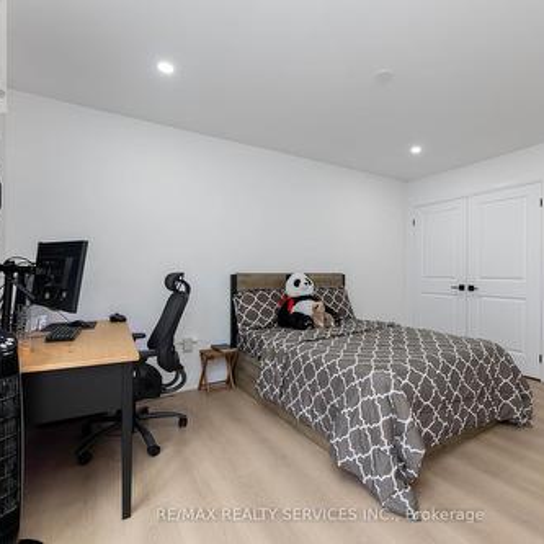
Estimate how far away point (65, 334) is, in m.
1.879
